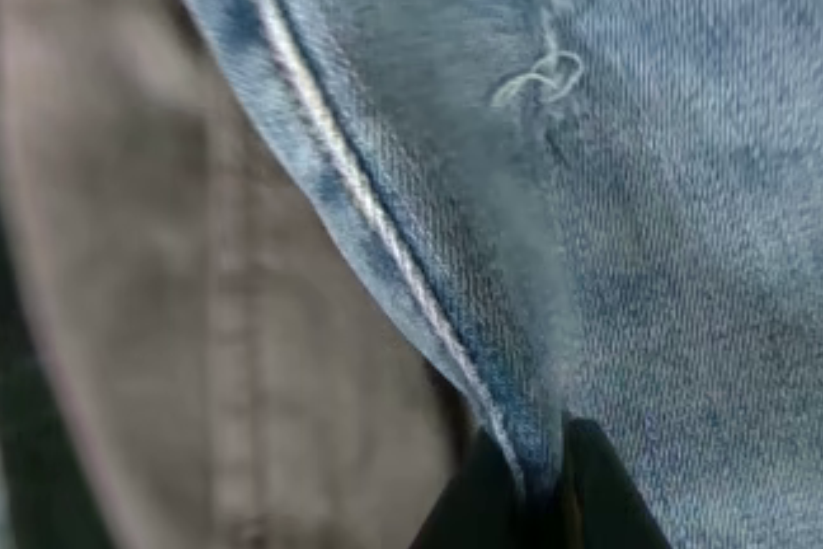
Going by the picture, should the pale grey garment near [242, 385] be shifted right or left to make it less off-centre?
Right
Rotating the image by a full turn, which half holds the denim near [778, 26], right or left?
Right
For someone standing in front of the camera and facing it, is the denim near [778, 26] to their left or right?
Left
